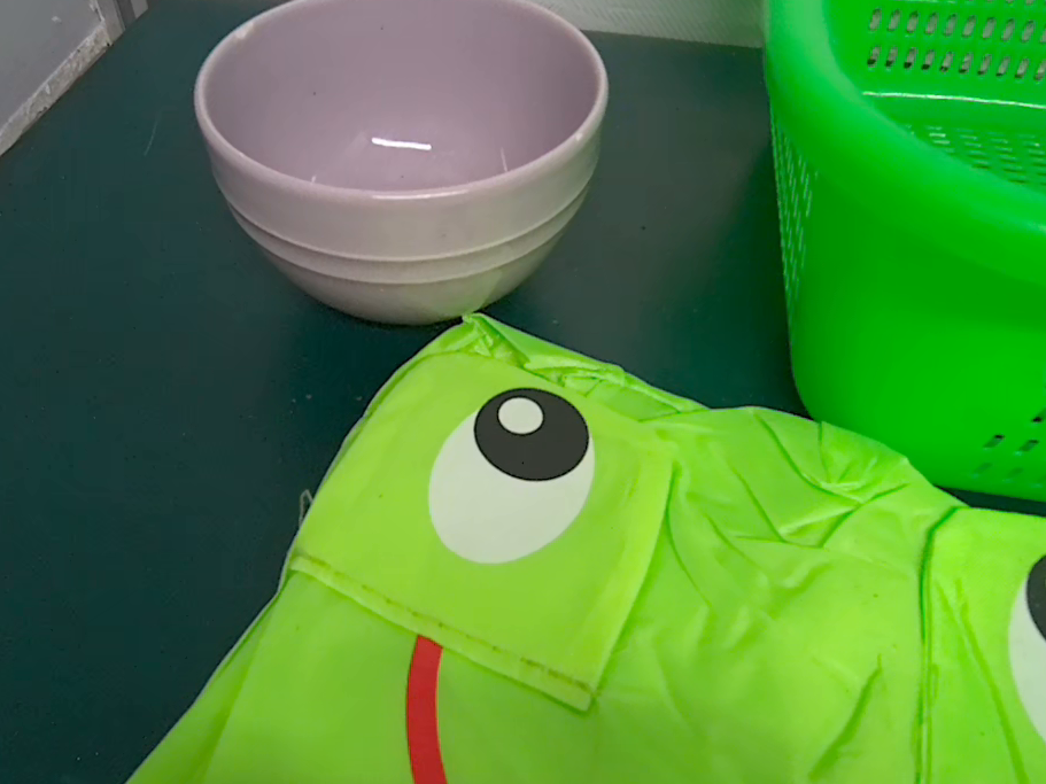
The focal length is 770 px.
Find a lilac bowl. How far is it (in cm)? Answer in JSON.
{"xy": [403, 111], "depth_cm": 26.6}
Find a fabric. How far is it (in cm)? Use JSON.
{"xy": [648, 670], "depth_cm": 15.8}
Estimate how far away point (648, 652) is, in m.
0.161
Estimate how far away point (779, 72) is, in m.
0.158
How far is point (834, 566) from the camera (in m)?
0.172
